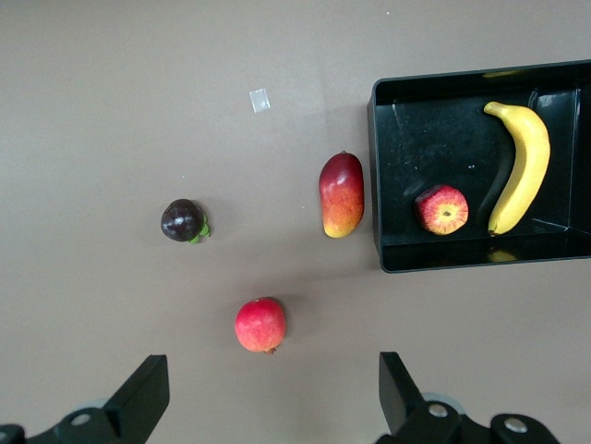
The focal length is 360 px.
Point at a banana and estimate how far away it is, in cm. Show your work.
Location: (524, 124)
Edges: (516, 105), (520, 219)
Size in pixels = sqrt((520 - 516)**2 + (219 - 105)**2) = 114 px
Actual size ~ 15.9 cm
Depth = focal length * actual size / size in pixels = 360 * 15.9 / 114 = 50.2 cm
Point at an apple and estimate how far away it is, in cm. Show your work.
Location: (441, 205)
Edges: (419, 221), (464, 198)
Size in pixels = sqrt((464 - 419)**2 + (221 - 198)**2) = 51 px
Actual size ~ 6.6 cm
Depth = focal length * actual size / size in pixels = 360 * 6.6 / 51 = 46.6 cm
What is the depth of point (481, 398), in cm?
60.3
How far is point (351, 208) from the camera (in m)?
0.493
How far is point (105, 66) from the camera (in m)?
0.512
